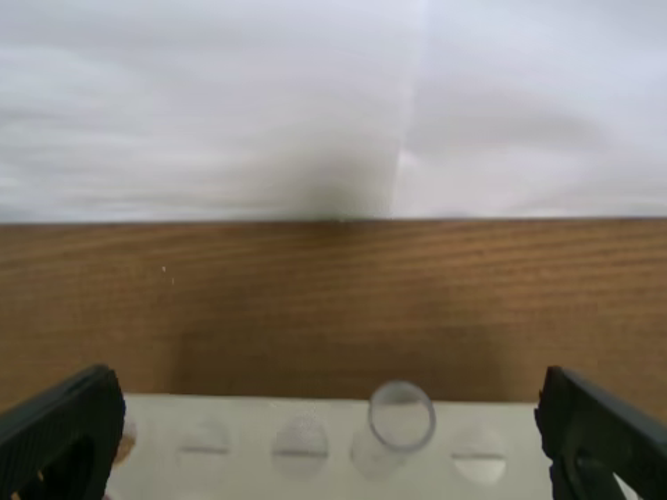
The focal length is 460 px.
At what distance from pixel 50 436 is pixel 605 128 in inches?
10.74

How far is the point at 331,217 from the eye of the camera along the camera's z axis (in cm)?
30.8

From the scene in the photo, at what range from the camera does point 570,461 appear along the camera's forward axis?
0.269ft

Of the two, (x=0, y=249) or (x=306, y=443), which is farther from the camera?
(x=0, y=249)

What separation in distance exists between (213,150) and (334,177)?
7.2 cm

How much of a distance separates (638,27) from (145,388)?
0.297 m

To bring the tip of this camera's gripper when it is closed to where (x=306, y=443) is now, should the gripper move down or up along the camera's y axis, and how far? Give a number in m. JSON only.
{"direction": "down", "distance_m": 0.033}

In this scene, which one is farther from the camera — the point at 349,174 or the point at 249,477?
the point at 349,174

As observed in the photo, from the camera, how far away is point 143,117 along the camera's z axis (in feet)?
0.785

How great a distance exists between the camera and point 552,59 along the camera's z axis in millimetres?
209

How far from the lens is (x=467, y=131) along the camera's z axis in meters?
0.245

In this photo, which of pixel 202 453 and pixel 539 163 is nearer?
pixel 202 453

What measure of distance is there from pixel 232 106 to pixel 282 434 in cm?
16.3

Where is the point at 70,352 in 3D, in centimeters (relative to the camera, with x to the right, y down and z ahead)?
(-15.4, 6.0, 26.1)

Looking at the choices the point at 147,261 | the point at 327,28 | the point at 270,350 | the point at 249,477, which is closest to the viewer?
the point at 249,477

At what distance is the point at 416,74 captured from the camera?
0.217m

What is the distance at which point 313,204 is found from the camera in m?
0.299

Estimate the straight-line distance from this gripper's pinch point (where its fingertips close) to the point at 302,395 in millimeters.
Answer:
156

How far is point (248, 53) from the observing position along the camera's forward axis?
0.208m

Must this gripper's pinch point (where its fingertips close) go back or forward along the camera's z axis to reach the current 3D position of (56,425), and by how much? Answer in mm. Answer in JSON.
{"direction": "back", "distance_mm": 22}

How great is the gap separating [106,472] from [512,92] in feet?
0.743

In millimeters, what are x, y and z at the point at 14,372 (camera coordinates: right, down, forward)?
(-182, 70, 255)

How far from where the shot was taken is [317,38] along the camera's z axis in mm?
202

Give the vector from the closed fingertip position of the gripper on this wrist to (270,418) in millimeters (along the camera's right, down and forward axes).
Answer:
(-21, 26, 52)

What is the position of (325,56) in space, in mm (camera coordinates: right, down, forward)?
(-4, -89, 209)

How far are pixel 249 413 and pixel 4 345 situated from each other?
0.662ft

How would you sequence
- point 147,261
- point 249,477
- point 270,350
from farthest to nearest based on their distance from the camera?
point 147,261
point 270,350
point 249,477
